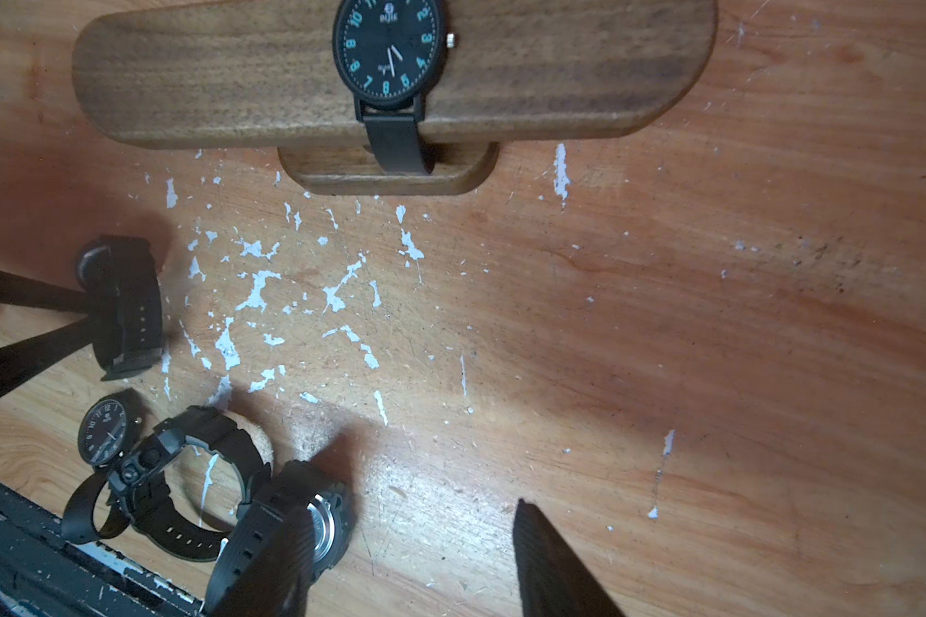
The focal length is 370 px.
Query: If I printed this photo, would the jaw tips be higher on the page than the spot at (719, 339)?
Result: No.
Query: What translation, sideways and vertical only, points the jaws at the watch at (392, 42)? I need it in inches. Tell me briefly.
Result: 0.4 inches to the left and 4.3 inches up, roughly.
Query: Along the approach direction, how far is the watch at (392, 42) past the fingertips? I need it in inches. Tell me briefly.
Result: Roughly 3.4 inches ahead of the tips.
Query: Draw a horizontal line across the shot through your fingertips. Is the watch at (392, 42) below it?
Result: No.
